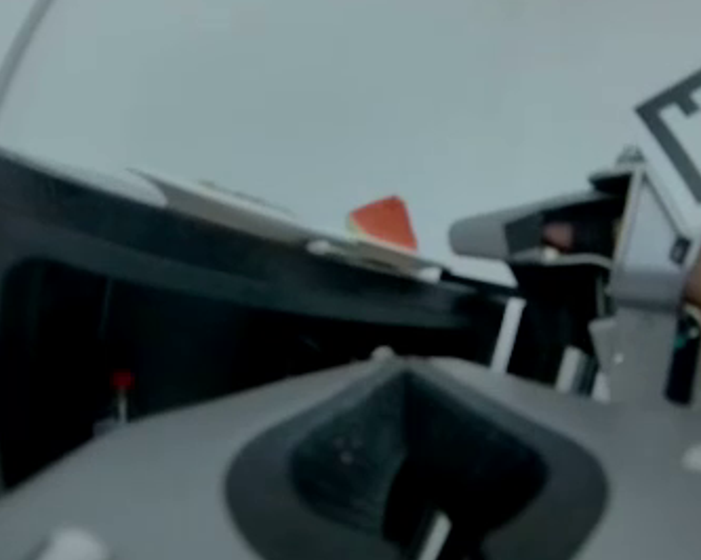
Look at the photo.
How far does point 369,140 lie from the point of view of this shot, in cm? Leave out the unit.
54.9
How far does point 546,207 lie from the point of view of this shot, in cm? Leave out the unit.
13.7
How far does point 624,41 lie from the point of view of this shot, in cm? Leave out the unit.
42.0
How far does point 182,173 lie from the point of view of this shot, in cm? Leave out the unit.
43.3
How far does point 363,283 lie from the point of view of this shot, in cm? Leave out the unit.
18.6
